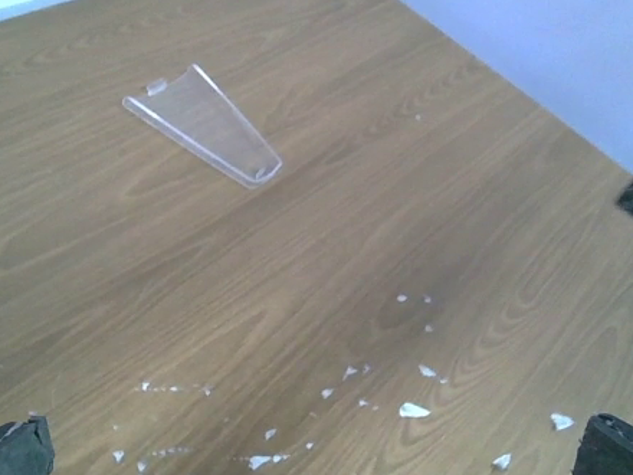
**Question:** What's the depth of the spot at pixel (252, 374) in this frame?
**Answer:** about 37.9 centimetres

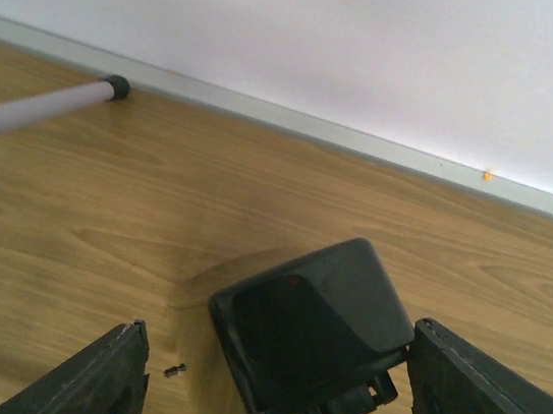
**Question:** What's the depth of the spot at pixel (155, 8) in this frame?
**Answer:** about 26.7 centimetres

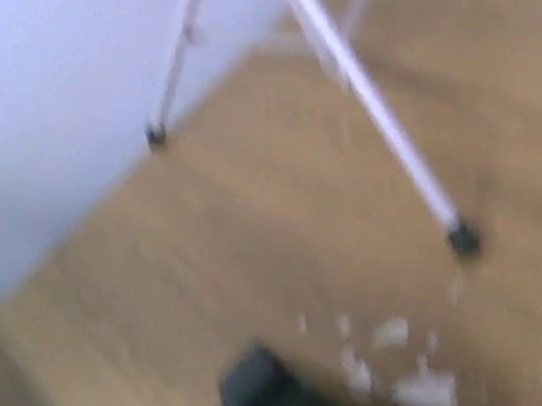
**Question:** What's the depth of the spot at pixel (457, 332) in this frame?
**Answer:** about 46.7 centimetres

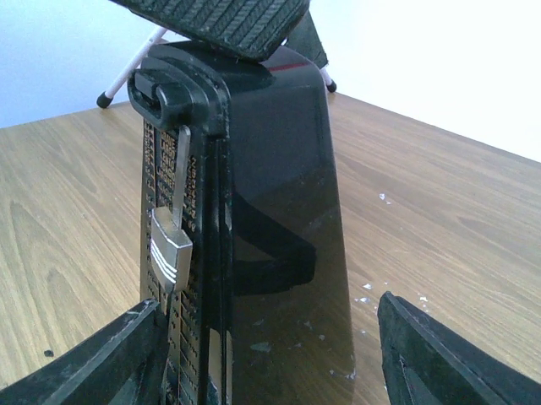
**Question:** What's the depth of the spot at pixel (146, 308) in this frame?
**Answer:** about 8.3 centimetres

